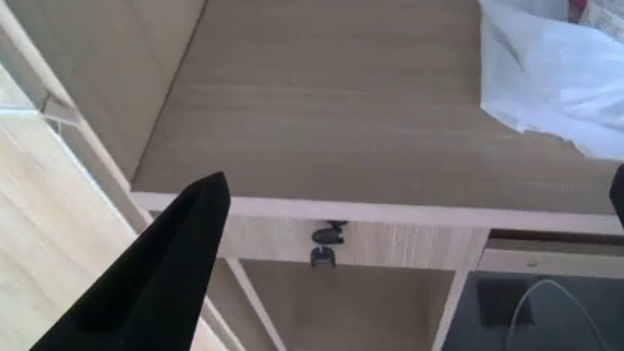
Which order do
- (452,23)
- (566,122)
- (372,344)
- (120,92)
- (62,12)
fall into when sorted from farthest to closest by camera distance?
1. (372,344)
2. (452,23)
3. (120,92)
4. (566,122)
5. (62,12)

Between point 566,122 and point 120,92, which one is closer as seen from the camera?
point 566,122

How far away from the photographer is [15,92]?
1.082 feet

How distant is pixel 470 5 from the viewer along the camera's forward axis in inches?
21.56

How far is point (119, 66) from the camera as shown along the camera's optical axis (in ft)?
1.37

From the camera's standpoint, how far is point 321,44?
0.53 meters

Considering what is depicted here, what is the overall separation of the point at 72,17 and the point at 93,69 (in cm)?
3.8

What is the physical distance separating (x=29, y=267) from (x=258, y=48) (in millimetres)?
328

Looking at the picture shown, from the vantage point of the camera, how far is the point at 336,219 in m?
0.42

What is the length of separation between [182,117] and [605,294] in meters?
0.97

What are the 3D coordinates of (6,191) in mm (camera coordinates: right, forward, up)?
(-241, 428, -14)

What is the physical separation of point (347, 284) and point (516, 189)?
62.0 centimetres

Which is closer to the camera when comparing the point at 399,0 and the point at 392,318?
the point at 399,0

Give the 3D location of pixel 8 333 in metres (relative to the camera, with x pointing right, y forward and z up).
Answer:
(-0.436, 0.762, -0.230)

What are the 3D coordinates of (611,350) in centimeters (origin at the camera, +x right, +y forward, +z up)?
(60.3, 93.8, -35.4)

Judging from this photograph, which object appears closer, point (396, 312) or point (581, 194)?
point (581, 194)

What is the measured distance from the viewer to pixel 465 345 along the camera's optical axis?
980mm

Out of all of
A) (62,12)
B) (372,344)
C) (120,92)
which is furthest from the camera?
(372,344)

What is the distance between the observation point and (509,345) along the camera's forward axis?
3.180ft

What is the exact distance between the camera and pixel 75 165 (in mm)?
387

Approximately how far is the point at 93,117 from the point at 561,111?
13.82 inches

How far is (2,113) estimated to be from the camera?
1.141 feet

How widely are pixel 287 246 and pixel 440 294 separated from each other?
307mm
